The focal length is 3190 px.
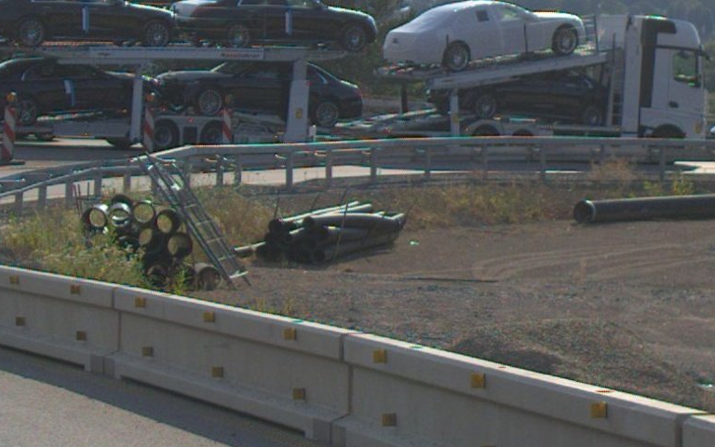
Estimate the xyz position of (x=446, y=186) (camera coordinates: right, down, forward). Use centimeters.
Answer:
(180, -75, 6485)

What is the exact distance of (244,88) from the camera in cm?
7547

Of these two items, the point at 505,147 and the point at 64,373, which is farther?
the point at 505,147

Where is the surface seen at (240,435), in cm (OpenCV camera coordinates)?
(-55, 98, 1493)

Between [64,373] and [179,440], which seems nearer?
[179,440]

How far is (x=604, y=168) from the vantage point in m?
72.2

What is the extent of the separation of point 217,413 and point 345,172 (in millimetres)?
49435

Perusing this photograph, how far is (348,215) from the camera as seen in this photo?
53410 mm

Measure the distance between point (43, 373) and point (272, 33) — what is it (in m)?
57.8

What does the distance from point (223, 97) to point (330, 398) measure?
199ft

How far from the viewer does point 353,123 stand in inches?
3030

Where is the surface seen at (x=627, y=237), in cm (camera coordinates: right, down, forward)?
(517, 25, 6144)

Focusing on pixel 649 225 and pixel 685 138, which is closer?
pixel 649 225

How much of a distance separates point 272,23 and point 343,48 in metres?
2.00

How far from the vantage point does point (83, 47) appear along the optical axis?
73072 mm

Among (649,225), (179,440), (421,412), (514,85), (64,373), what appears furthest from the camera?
(514,85)

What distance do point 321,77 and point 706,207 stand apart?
1158 cm

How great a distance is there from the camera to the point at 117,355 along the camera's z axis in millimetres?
18336

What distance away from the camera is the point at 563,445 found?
11826 mm

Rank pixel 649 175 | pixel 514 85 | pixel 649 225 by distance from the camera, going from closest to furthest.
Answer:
pixel 649 225 < pixel 649 175 < pixel 514 85

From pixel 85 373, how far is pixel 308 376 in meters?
3.52

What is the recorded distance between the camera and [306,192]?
201 feet

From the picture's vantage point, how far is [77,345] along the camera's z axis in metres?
19.2
